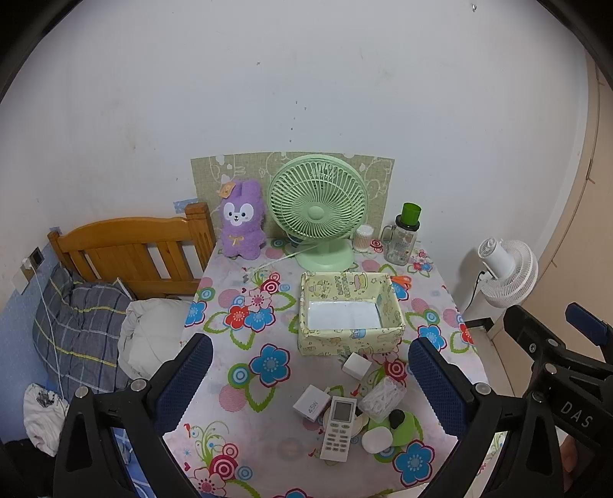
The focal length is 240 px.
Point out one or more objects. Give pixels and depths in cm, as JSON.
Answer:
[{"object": "black knob", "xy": [397, 417], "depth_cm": 34.8}, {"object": "pale green patterned box", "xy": [351, 338], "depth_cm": 40.6}, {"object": "floral table", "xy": [245, 383], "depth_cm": 41.1}, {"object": "bed", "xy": [127, 249], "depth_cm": 71.8}, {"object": "swab jar", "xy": [362, 238], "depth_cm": 69.5}, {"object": "white remote", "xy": [338, 428], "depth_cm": 32.8}]

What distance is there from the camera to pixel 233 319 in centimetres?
52.6

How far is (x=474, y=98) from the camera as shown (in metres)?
0.444

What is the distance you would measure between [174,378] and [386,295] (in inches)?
19.02

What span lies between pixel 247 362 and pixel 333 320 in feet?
0.699

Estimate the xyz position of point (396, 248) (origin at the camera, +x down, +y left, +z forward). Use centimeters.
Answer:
(-5.8, -25.5, 65.2)

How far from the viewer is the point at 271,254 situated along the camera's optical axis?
709mm

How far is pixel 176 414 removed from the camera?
0.068 metres

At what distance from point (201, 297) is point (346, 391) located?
0.422 meters

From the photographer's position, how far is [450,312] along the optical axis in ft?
1.795

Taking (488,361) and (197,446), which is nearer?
(197,446)

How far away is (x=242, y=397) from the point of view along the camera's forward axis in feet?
1.271

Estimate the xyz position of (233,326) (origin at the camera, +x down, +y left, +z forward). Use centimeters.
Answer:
(13.5, 17.4, 51.0)

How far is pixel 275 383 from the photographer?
41.6 centimetres

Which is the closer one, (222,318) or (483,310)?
(222,318)

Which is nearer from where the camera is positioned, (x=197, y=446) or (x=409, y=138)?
(x=197, y=446)

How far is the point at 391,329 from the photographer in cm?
40.4

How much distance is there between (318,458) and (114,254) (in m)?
0.992
